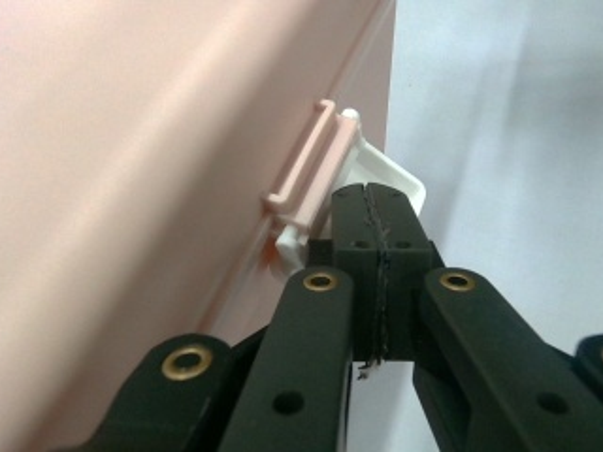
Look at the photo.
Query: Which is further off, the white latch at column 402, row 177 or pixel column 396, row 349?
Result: white latch at column 402, row 177
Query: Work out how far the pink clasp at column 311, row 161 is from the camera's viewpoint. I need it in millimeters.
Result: 91
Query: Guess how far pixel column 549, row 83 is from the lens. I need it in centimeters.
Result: 27
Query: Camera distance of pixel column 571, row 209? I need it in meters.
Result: 0.22
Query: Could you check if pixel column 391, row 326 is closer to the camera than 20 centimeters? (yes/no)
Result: Yes
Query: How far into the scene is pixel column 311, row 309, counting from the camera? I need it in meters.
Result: 0.07
